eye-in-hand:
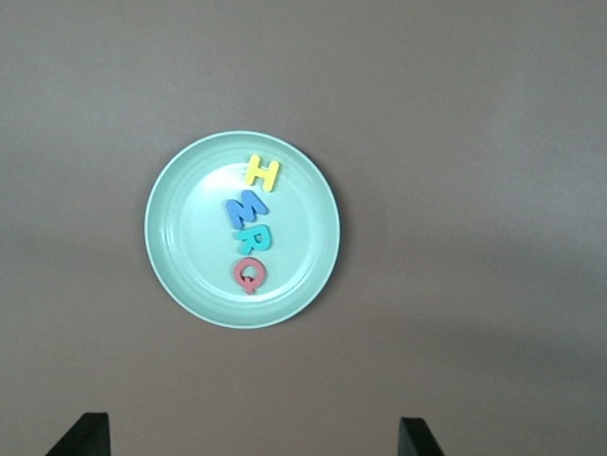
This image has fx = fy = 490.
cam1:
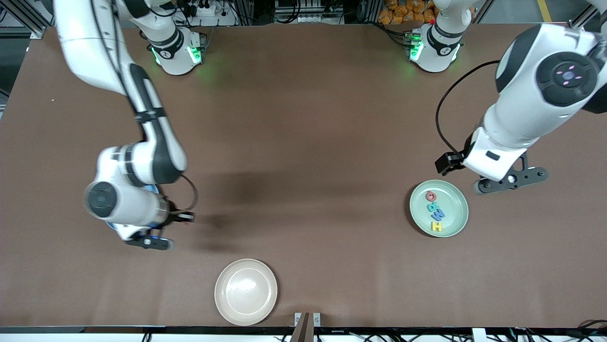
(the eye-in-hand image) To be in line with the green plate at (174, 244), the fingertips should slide 4.2 inches to the left.
